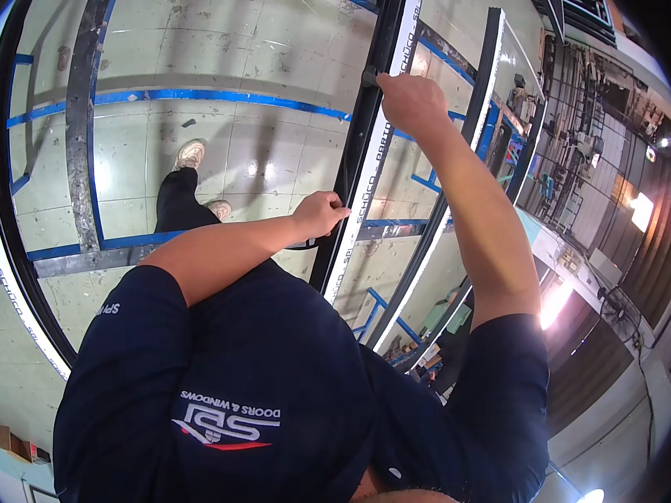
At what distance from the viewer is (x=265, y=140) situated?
1191 millimetres

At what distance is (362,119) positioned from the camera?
467mm

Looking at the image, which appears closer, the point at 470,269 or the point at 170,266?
the point at 170,266

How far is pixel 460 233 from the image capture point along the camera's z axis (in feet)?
0.971

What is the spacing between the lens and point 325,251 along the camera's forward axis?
24.27 inches

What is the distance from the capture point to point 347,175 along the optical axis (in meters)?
0.523

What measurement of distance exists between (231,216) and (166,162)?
468 millimetres

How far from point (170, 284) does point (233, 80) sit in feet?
3.597

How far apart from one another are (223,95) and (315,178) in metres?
0.788

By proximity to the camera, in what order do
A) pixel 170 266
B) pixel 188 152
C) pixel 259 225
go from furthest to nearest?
pixel 188 152 → pixel 259 225 → pixel 170 266

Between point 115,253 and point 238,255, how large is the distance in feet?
0.884

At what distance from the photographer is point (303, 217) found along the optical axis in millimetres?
422

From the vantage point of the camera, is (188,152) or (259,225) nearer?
(259,225)

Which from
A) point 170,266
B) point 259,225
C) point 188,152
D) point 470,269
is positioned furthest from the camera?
point 188,152

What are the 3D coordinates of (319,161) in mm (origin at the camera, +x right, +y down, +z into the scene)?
(-84, -525, 1442)

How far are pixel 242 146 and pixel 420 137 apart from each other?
1.074 m

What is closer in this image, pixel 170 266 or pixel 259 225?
pixel 170 266

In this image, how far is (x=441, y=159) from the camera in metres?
0.291

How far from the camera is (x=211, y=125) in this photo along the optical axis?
98.0cm

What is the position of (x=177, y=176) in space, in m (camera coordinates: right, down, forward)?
(-0.618, -0.302, 0.851)

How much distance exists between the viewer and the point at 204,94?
0.734 meters

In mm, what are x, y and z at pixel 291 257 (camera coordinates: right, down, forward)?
(-300, 44, 1758)

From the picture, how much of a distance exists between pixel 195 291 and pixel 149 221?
1107 mm
